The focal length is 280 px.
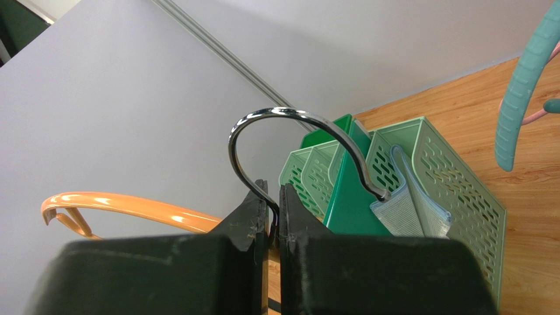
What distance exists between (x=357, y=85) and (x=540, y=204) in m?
0.61

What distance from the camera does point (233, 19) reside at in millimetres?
945

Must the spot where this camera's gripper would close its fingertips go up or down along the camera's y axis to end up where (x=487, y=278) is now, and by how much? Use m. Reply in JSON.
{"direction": "down", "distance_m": 0.171}

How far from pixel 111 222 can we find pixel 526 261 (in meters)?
0.95

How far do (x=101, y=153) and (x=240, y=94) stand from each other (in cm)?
52.8

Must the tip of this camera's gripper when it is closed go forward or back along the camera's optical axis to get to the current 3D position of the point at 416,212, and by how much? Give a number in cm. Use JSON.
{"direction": "forward", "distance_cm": 25.7}

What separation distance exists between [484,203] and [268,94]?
0.88 metres

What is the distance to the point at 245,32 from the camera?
38.29 inches

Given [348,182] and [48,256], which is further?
[48,256]

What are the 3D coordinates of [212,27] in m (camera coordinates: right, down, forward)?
(-0.233, -0.469, 1.022)

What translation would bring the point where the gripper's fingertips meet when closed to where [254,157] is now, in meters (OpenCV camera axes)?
(-0.085, -0.012, 0.959)

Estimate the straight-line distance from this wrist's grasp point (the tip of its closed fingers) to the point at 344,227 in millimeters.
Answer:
261

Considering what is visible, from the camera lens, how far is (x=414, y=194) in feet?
1.33

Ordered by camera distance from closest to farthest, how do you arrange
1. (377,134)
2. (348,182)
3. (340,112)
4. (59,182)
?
1. (348,182)
2. (377,134)
3. (59,182)
4. (340,112)

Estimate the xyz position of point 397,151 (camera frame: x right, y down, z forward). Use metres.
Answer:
(0.198, -0.009, 0.461)

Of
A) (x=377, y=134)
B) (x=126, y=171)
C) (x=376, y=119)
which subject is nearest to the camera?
(x=377, y=134)

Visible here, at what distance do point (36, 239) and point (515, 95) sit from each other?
0.97 metres

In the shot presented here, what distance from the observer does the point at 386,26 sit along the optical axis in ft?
2.45

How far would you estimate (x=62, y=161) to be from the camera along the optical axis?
772mm

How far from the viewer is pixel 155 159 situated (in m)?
0.91

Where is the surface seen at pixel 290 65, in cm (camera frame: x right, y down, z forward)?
(5.0, -32.8, 102.0)

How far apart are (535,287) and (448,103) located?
481 millimetres

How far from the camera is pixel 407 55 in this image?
2.596ft

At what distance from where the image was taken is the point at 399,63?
0.82 metres

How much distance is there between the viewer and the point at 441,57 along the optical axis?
75.3 cm

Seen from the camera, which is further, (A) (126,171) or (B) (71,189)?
(A) (126,171)
